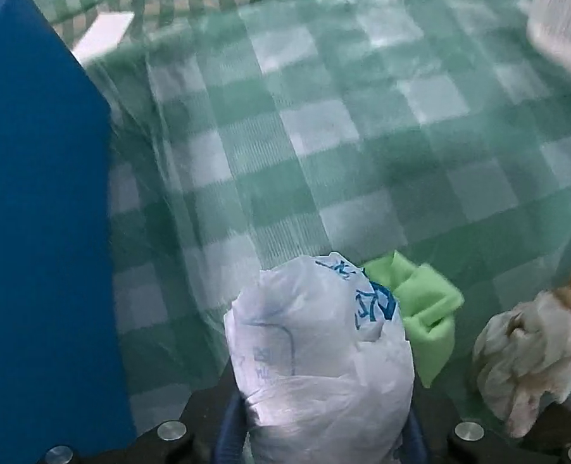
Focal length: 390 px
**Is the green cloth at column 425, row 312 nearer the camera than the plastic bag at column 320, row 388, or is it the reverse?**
the plastic bag

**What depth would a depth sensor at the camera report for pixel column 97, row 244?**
19.1 centimetres

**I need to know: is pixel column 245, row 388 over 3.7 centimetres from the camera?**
yes

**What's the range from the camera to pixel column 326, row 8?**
22.3 centimetres

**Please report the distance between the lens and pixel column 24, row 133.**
13.2 centimetres

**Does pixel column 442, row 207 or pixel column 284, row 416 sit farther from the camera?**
pixel column 442, row 207

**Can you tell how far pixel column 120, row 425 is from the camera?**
16.3 centimetres

